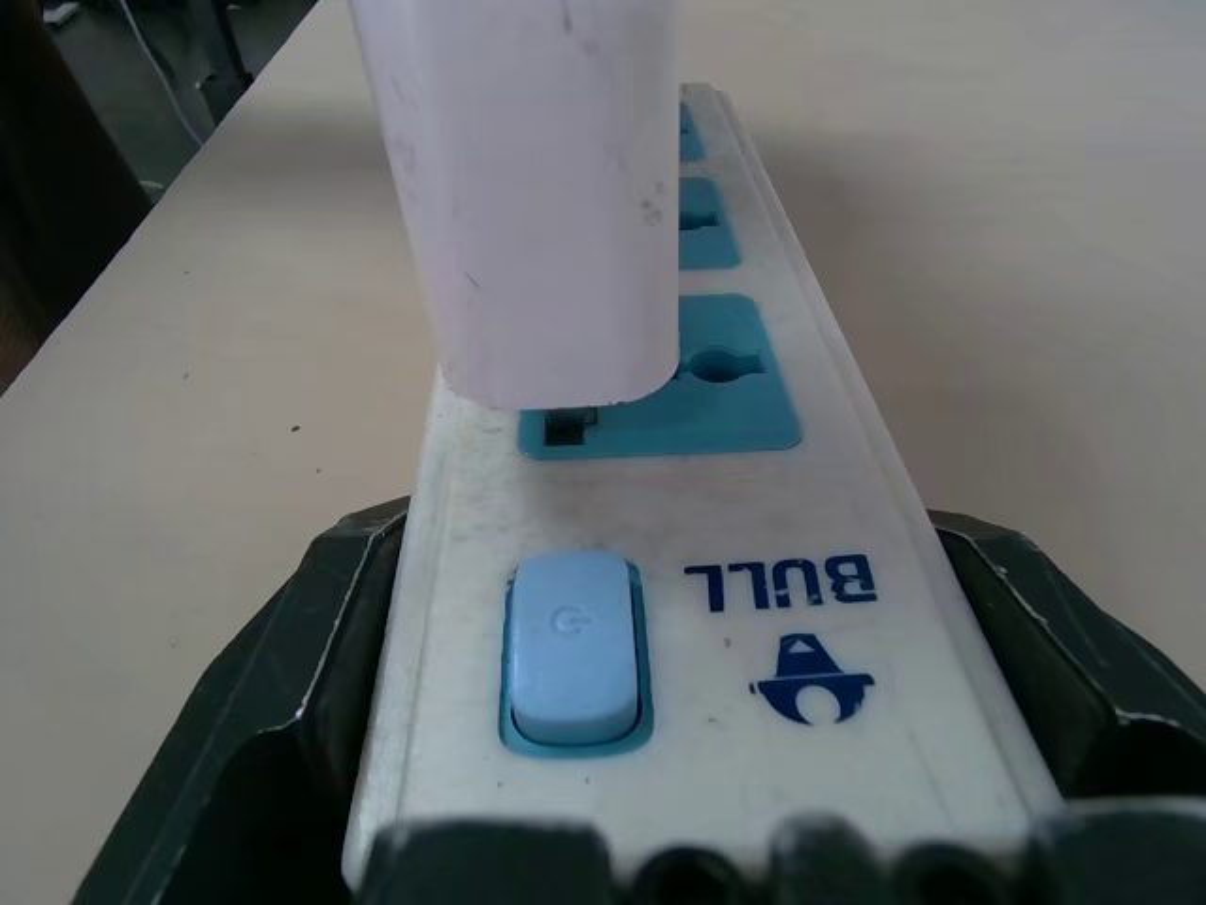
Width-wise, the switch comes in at 1.1 centimeters.
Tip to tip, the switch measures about 1.7 centimeters.
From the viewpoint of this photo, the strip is 7.2 centimeters away.
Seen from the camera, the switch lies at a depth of 6.5 centimeters.
